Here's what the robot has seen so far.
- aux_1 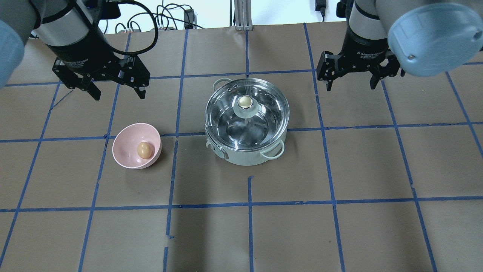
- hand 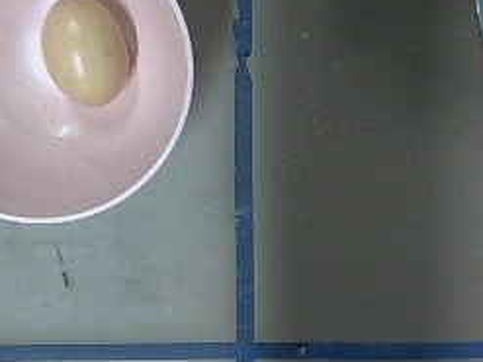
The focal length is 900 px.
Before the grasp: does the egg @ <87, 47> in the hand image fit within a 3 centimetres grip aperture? Nope.
